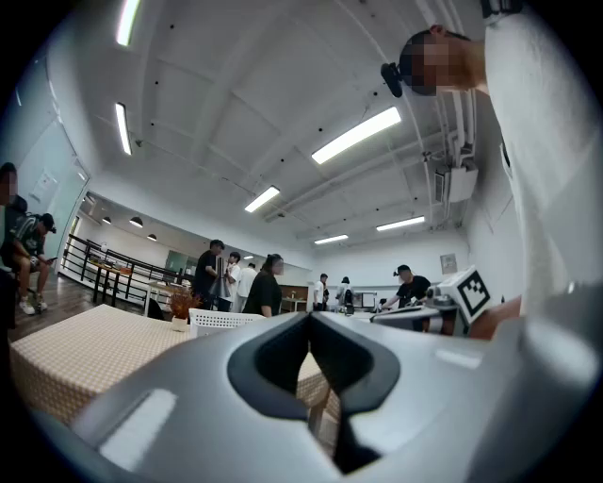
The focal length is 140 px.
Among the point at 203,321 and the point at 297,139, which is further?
the point at 297,139

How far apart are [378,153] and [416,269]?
3505 millimetres

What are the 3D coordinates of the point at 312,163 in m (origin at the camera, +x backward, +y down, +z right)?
(-2.702, -1.564, 0.166)

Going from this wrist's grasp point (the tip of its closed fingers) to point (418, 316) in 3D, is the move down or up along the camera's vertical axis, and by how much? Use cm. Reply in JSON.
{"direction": "down", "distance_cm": 5.7}

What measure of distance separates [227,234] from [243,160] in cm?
206.8

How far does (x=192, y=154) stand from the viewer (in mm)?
2551

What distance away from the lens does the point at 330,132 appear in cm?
206.5

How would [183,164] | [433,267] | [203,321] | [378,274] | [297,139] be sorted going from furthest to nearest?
[378,274] → [433,267] → [183,164] → [297,139] → [203,321]

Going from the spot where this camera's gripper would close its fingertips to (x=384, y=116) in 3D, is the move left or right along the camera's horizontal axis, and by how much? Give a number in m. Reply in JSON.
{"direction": "right", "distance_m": 0.836}

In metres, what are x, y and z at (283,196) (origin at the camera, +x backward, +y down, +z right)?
(-3.746, -1.180, -0.571)

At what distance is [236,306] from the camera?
273.9 cm

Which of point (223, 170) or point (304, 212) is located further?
point (304, 212)

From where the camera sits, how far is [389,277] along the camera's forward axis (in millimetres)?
4085

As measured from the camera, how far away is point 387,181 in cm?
270.1

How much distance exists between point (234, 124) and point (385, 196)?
141.90 inches

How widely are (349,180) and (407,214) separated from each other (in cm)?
212.6

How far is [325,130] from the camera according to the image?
2.050m

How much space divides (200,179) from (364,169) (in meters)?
4.259

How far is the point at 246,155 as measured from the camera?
8.883 feet

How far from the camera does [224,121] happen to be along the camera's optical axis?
1956 mm

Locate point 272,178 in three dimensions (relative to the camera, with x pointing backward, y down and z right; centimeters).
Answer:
(-321.6, -147.3, -75.4)

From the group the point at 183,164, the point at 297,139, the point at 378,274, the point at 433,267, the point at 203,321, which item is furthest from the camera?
the point at 378,274

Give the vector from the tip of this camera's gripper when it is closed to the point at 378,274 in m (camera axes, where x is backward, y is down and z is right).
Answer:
(-4.240, 1.109, 2.454)

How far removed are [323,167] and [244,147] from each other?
171.1 cm

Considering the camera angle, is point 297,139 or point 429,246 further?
point 429,246

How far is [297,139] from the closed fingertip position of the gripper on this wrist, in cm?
286.1

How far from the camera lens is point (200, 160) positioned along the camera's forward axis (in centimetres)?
276.2
